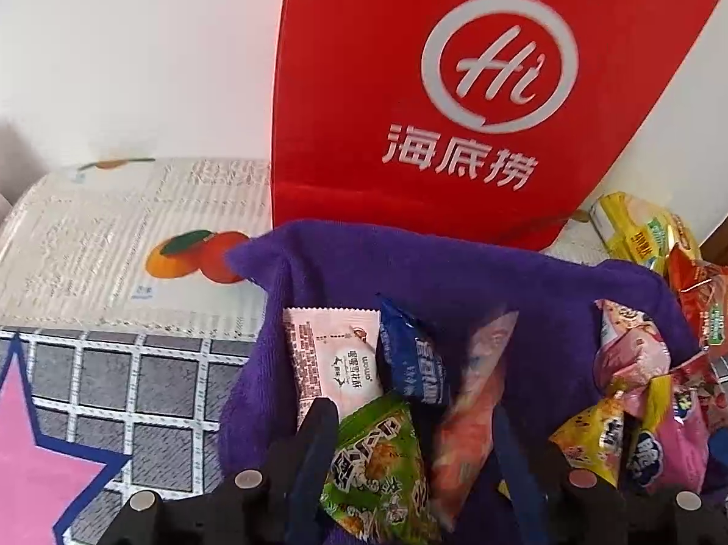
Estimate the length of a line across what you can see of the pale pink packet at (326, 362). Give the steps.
Real size: about 4.2 cm
Endpoints: (293, 365), (375, 359)
Size in the image = sqrt((375 - 293)^2 + (365 - 359)^2) = 82 px
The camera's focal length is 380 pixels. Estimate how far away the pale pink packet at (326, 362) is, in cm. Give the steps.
Depth = focal length * real size / size in the image = 380 * 4.2 / 82 = 19.5 cm
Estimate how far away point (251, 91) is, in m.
0.24
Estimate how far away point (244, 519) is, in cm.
6.1
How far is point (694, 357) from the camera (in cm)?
22.4
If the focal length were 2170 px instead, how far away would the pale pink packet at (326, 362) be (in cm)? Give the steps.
Depth = focal length * real size / size in the image = 2170 * 4.2 / 82 = 111.1 cm
